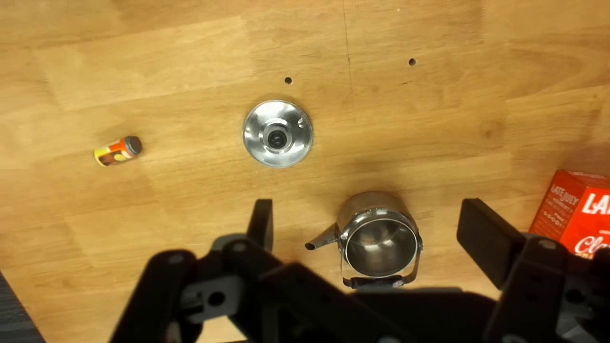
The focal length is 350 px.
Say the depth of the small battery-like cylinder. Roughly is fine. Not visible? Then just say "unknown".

464 millimeters

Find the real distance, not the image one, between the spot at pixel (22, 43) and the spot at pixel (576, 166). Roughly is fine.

761 millimeters

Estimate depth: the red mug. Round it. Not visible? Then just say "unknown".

unknown

